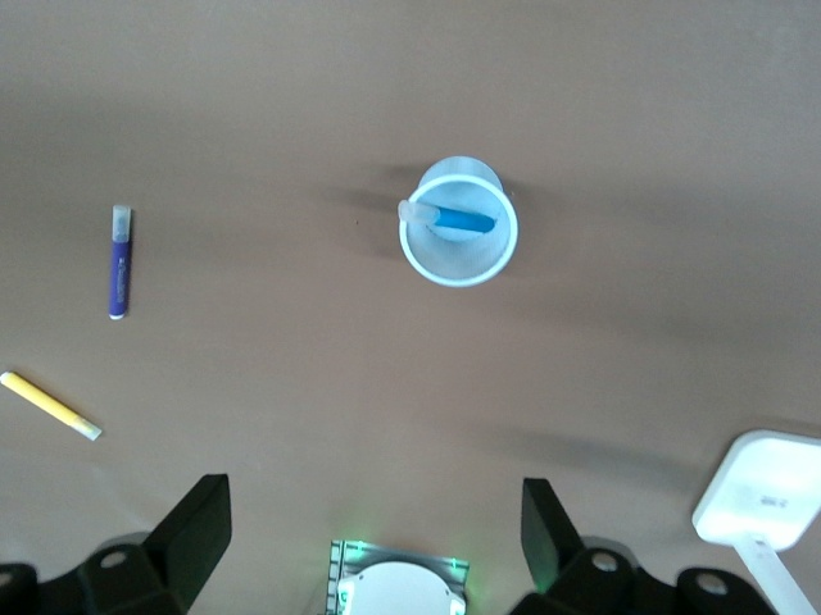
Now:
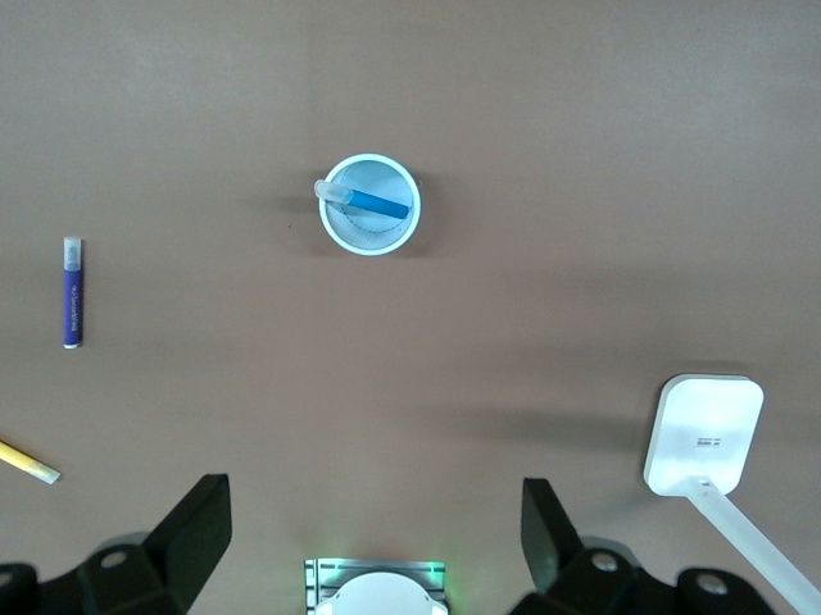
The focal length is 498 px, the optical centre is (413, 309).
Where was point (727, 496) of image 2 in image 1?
[778, 553]
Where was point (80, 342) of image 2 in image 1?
[125, 314]
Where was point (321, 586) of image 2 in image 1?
[345, 562]
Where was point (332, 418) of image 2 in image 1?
[377, 419]
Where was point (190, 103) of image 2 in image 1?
[259, 72]
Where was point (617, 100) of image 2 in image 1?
[768, 125]
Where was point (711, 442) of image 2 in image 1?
[776, 502]
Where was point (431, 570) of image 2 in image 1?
[453, 565]
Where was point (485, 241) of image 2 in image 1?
[573, 266]
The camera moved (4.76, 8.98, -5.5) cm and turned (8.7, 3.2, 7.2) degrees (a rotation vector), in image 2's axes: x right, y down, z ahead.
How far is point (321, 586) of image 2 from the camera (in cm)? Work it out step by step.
Match in image 1: (345, 562)
Lens distortion: small
Without the rotation = (345, 562) rotated by (-8.7, -3.2, -7.2) degrees = (349, 678)
Parallax in y = 678 - 586 = 92 px
Pixels from centre = 678 - 309 = 369 px
Depth = (focal length * move down - pixels from centre * move ahead) / parallax = (498 * 8.98 - 369 * (-5.5)) / 92 = (4472.04 - (-2029.5)) / 92 = 6501.54 / 92 = 70.7 cm
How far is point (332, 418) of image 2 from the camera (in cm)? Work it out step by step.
Match in image 1: (377, 419)
Lens distortion: small
Without the rotation = (377, 419) rotated by (-8.7, -3.2, -7.2) degrees = (366, 508)
Parallax in y = 508 - 418 = 90 px
Pixels from centre = 508 - 309 = 199 px
Depth = (focal length * move down - pixels from centre * move ahead) / parallax = (498 * 8.98 - 199 * (-5.5)) / 90 = (4472.04 - (-1094.5)) / 90 = 5566.54 / 90 = 61.9 cm
